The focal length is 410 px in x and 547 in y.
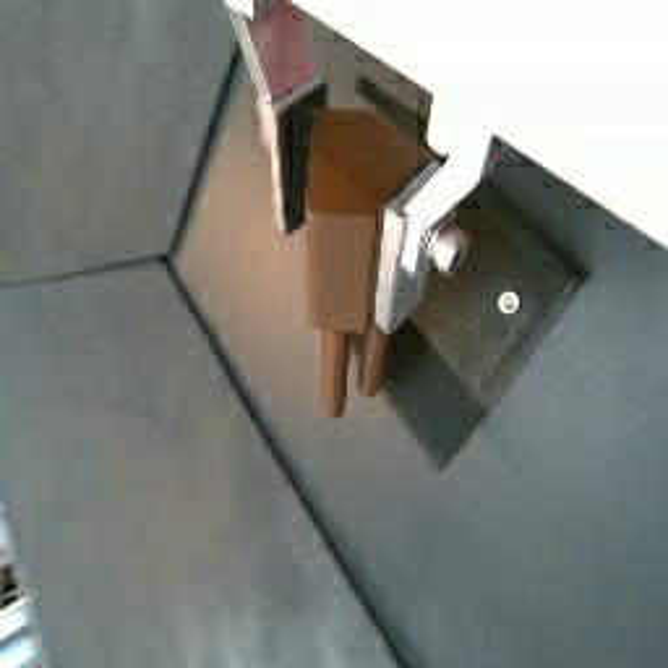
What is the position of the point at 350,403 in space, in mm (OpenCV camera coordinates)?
(18, 39, 303)

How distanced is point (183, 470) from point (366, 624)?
17.3cm

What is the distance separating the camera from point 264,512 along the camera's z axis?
12.90 inches

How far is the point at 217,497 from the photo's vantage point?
0.33 m

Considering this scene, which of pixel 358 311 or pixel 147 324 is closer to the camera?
pixel 358 311

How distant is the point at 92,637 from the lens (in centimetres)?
30.6

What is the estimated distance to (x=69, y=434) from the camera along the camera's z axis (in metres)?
0.36

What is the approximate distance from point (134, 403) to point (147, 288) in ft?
0.30

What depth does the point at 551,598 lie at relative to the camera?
23.3 cm

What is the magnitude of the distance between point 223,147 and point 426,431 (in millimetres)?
258

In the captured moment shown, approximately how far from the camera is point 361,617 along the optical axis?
297mm

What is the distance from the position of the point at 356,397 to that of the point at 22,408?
12.36 inches

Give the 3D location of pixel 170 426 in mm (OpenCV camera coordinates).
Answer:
(-137, 61, 358)

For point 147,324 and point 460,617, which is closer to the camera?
point 460,617

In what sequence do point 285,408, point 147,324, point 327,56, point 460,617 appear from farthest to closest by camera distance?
point 147,324
point 285,408
point 327,56
point 460,617

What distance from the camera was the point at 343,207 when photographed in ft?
0.35

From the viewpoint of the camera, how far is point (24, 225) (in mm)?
397

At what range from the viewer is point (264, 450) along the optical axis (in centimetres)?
34.5

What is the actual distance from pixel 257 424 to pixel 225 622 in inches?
4.62

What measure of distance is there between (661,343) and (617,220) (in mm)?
49

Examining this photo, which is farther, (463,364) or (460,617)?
(460,617)

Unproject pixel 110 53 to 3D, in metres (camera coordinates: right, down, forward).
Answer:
(-0.178, -0.174, 0.334)

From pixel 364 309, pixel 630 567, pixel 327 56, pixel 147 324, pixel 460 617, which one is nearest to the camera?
pixel 364 309
